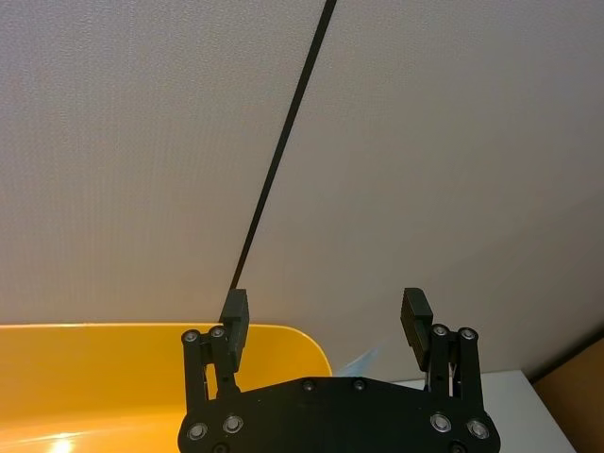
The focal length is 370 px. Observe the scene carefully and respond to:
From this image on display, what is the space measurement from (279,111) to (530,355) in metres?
0.481

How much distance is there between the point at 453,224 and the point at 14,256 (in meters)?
0.249

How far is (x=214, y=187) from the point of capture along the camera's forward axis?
0.180 m

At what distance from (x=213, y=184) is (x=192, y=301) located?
0.311 ft

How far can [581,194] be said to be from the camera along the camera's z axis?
0.823 feet

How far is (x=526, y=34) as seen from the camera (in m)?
0.160

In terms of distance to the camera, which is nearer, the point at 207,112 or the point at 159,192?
the point at 207,112

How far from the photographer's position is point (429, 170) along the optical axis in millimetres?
204

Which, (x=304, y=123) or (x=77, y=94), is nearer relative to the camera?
(x=77, y=94)

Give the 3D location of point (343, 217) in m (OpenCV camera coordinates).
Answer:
(0.023, -0.005, 0.214)

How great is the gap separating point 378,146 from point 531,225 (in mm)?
153

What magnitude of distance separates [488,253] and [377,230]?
0.345 feet

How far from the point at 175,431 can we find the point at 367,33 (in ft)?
1.040

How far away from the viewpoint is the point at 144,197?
174 mm

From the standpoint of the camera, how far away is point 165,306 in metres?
0.235

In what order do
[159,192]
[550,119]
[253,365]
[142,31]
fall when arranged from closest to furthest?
[142,31] → [159,192] → [550,119] → [253,365]

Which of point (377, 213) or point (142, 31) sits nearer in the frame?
point (142, 31)

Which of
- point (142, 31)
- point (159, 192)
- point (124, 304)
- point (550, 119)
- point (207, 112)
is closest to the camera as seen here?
point (142, 31)

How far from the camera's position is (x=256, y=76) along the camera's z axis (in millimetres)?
147

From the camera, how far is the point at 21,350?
219mm

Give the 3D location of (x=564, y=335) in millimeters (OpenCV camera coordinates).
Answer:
(318, 133, 446)

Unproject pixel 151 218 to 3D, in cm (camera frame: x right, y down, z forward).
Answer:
(-7.6, -0.4, 18.4)

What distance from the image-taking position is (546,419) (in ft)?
1.538
